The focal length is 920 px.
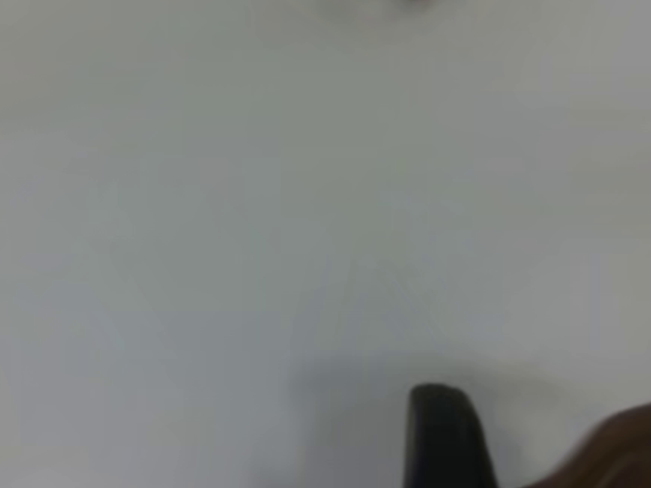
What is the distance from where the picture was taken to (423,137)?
20.28 inches

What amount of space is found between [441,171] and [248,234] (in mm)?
113

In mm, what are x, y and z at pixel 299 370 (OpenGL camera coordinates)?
(-14, -70, -510)

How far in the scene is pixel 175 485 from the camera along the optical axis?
512 millimetres

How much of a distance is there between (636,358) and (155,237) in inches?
10.62

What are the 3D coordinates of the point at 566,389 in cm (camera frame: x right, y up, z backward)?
(12.6, -7.7, -49.3)

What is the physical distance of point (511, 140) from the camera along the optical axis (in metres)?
0.509

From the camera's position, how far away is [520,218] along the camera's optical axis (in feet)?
1.654

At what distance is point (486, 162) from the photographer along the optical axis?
51.0 cm

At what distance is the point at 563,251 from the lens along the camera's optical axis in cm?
50.0

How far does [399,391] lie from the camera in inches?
19.72

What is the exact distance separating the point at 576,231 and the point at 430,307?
8.7 cm

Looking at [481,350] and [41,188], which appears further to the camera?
[41,188]

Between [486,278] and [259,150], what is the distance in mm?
146

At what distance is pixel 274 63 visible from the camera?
0.529 meters

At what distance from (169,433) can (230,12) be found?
24.5cm

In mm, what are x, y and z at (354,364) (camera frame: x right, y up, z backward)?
(16, -66, -507)

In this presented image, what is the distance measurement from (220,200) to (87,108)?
0.321ft

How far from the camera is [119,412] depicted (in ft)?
1.704
